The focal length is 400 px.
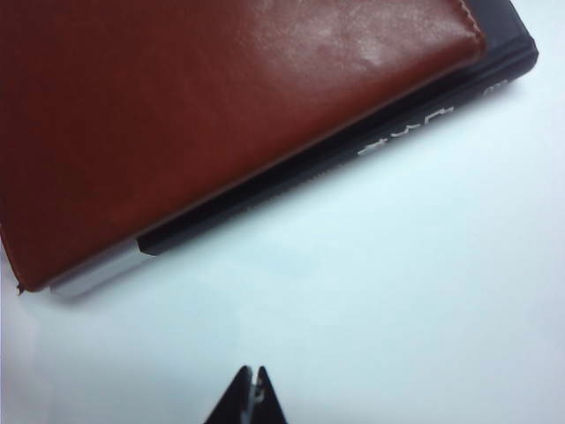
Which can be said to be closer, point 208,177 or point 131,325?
point 208,177

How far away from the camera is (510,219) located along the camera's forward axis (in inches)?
7.39

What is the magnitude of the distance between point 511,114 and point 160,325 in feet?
0.680

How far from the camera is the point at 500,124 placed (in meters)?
0.190

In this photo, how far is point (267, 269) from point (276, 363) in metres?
0.048

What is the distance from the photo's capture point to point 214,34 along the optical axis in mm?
170

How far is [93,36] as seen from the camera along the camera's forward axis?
180 mm

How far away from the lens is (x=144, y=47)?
0.176 metres

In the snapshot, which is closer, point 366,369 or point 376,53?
point 376,53

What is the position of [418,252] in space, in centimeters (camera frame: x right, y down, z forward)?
(6.4, 2.0, 19.5)

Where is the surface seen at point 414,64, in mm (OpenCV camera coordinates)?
(49, -56, 156)

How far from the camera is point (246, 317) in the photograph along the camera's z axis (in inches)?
8.28

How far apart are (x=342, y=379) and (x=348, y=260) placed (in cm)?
5.9

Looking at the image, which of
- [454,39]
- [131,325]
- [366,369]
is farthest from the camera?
[131,325]

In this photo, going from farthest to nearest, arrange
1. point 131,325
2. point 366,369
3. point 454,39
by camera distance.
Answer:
point 131,325 > point 366,369 > point 454,39

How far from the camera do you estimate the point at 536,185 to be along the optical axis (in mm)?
186

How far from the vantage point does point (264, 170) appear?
0.171 metres

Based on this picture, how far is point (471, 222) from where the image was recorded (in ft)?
0.627

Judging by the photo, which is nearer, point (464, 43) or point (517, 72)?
point (464, 43)

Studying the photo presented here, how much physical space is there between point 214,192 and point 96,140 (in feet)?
0.191

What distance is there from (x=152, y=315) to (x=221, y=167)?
0.336ft

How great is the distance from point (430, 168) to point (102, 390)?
21.2 centimetres

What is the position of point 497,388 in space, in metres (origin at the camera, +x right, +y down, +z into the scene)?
(0.097, 0.082, 0.187)
